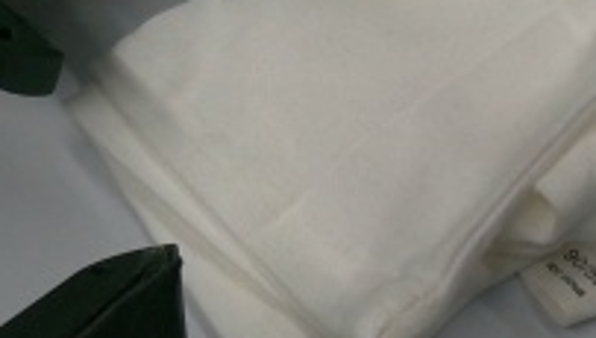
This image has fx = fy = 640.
distance from camera to point (x=236, y=104): 18cm
point (x=571, y=74) distance to camera: 15cm
less depth (point (x=485, y=292) vs point (x=121, y=245)): point (x=485, y=292)
deeper object, point (x=115, y=236) vs point (x=468, y=119): point (x=115, y=236)
